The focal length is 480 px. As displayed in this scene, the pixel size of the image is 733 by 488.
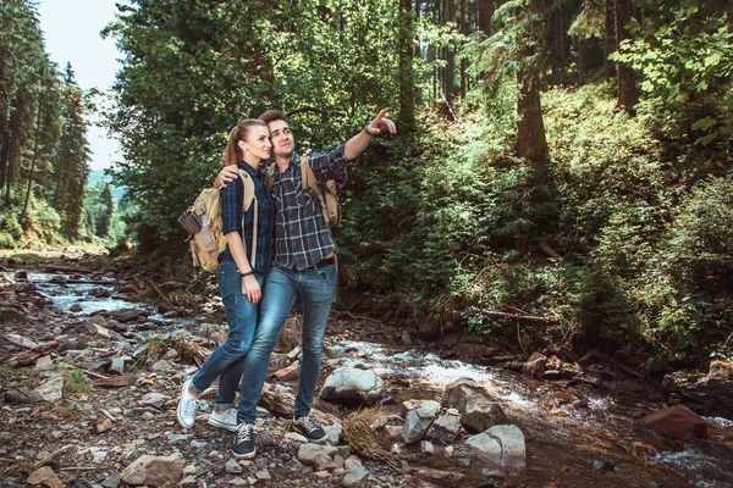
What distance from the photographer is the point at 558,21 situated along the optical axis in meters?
10.3

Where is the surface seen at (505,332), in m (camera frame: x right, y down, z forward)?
(2.31, 1.48, 8.08)

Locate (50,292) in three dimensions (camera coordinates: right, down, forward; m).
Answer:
(-8.46, 1.29, 12.99)

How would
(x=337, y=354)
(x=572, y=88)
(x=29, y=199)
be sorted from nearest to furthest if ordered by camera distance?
(x=337, y=354), (x=572, y=88), (x=29, y=199)

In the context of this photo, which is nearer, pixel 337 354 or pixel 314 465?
pixel 314 465

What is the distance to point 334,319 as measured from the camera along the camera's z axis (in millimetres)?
10820

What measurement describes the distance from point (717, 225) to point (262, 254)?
21.7ft

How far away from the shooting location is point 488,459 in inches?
166

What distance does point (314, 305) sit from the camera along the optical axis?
3582 millimetres

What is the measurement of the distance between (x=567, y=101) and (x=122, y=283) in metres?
15.2

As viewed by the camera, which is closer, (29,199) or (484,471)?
(484,471)

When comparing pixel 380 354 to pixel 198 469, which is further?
pixel 380 354

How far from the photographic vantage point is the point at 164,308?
37.0 feet

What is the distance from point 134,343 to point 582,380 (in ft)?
21.3

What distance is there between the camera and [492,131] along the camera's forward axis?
1267cm

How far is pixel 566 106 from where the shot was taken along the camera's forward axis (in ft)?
49.3

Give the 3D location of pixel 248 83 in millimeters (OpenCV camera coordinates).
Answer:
(-3207, -4370, 13188)

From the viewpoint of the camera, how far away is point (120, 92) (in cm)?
1752

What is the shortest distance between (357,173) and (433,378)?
7.81m

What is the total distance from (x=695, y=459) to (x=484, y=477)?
7.52 ft

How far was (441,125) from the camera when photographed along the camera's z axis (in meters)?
15.0

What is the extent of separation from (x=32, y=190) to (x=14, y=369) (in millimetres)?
40449

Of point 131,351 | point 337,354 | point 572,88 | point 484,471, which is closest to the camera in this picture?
point 484,471
